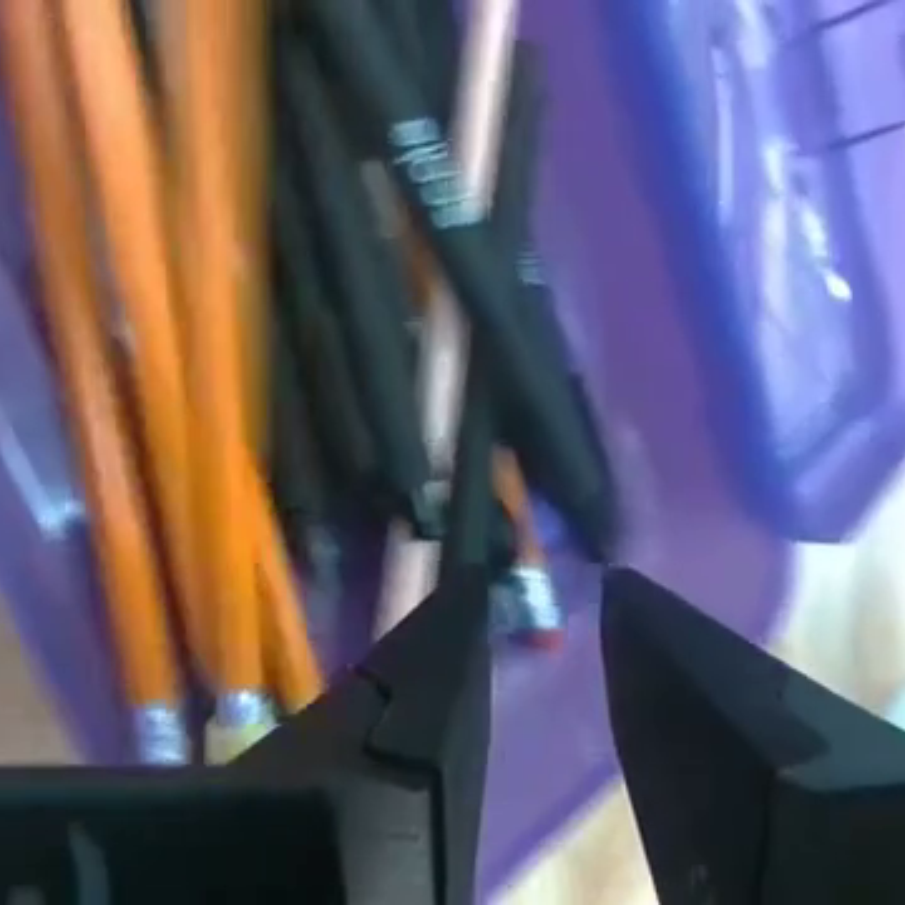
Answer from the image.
the orange pencil at <61, 177> left/right of gripper - Left.
Up/down to aim the fingers at the orange pencil at <61, 177> (camera frame) - Up.
the orange pencil at <61, 177> depth along approach from the jaw tips - 3 cm.
